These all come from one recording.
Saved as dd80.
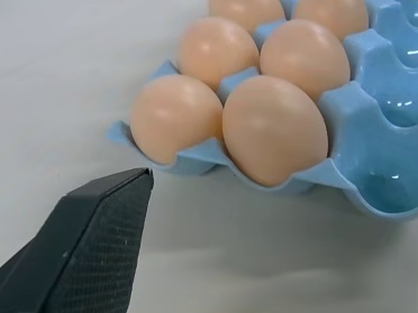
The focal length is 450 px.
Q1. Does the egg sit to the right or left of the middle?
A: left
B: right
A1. B: right

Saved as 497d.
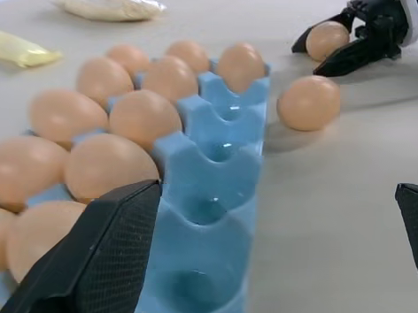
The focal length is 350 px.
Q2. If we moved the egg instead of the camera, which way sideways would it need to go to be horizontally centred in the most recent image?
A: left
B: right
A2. A: left

